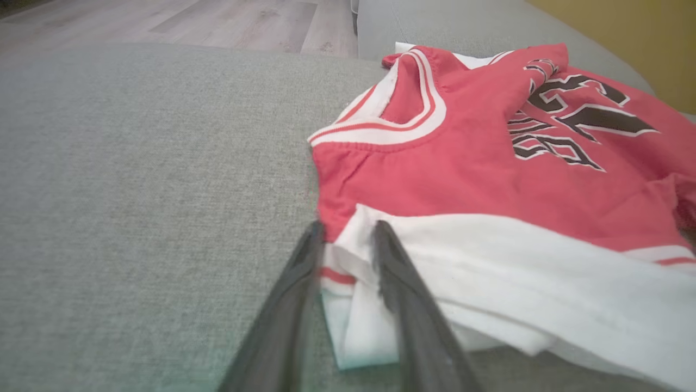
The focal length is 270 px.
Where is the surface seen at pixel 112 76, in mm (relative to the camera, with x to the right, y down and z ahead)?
(-183, -103, 198)

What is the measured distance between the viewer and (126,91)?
0.182 m

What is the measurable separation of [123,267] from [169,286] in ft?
0.069

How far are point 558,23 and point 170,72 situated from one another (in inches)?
36.21

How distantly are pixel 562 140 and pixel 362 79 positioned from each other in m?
0.158

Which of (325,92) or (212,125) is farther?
(325,92)

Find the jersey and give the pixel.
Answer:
(489, 180)

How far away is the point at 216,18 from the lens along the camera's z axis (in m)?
1.380

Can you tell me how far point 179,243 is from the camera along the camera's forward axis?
108 millimetres

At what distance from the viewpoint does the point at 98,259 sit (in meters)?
0.100

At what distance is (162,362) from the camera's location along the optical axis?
8.2 cm

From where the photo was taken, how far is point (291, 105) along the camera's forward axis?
188mm

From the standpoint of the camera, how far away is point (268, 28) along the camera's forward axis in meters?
1.366

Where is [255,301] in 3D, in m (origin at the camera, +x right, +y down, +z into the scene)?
(-0.034, 0.034, 0.097)

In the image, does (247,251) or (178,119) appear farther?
(178,119)

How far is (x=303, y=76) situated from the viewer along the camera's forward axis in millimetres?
226

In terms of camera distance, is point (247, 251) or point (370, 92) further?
point (370, 92)

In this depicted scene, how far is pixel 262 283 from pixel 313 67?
0.211 m
